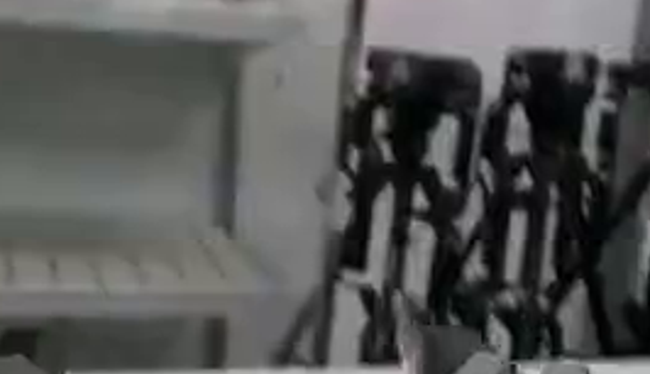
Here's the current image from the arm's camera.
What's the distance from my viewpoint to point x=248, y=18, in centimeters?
100 cm
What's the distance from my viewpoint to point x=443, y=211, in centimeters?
122 cm
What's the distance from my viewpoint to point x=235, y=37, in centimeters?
102 cm
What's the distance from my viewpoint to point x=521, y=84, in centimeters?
133 cm
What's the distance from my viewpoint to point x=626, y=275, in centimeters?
171 cm
